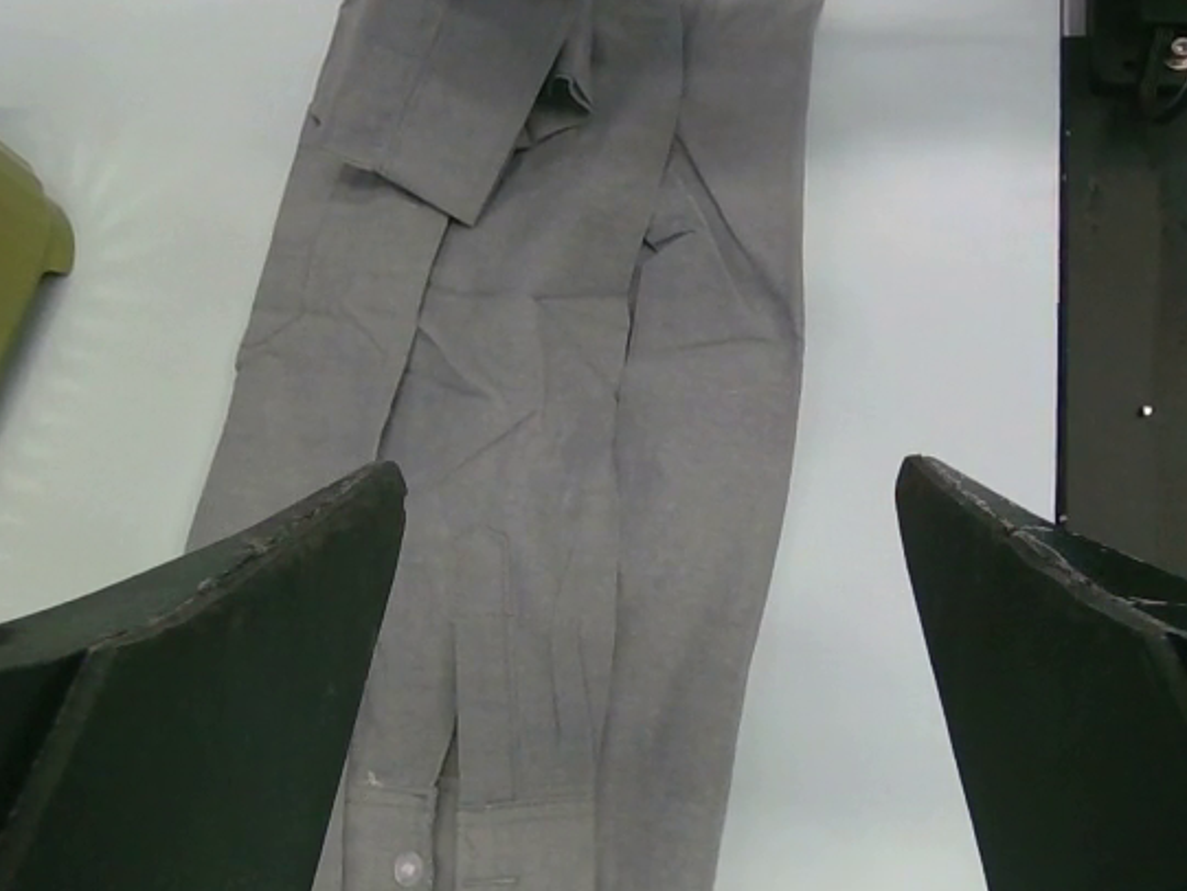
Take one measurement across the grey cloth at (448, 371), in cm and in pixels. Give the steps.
True size ≈ 26.2 cm
Edge pixels: (240, 356), (798, 397)
Size in the image = √((798 − 240)² + (397 − 356)²) = 560 px
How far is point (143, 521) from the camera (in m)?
0.39
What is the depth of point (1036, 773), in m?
0.10
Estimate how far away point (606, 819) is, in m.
0.31
